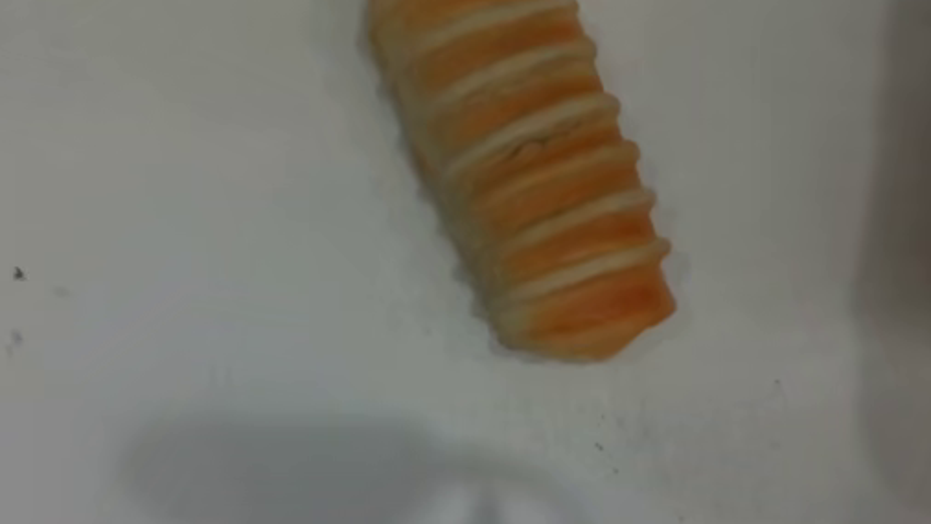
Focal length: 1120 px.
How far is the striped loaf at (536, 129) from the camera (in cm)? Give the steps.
True size: about 5.8 cm
Opposite edges: (424, 175), (613, 98)
Size in pixels = sqrt((613 - 424)^2 + (175 - 98)^2) = 204 px
Depth = focal length * true size / size in pixels = 1120 * 5.8 / 204 = 31.8 cm
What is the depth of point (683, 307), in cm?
36.7
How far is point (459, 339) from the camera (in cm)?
35.5
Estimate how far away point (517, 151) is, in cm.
31.3
